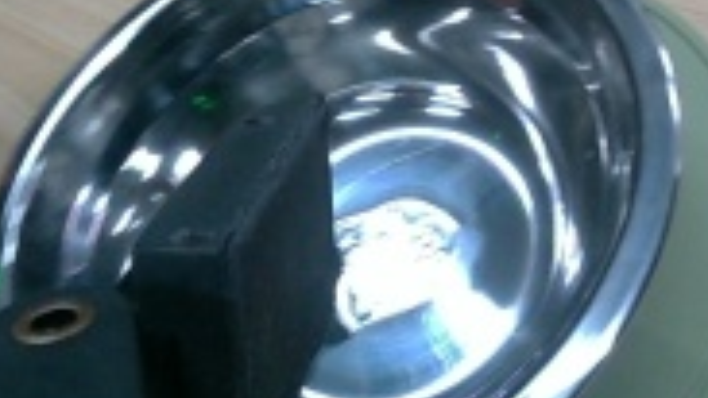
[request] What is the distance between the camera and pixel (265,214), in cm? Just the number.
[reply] 7.8
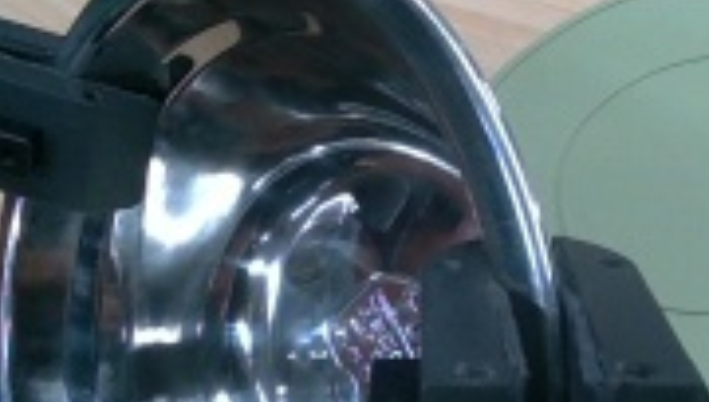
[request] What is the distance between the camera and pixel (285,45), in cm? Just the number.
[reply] 13.7
